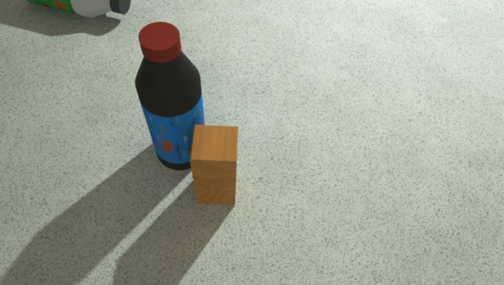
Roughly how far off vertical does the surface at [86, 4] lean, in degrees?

11 deg

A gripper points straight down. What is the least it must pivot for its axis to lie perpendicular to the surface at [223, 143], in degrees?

0 deg

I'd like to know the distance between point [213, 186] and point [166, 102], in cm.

9.1 cm

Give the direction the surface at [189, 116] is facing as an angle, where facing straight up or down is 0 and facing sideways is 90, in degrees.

90 deg

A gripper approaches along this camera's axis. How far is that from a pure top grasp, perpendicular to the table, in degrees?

32 deg

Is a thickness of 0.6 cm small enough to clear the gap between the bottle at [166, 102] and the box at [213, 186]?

yep

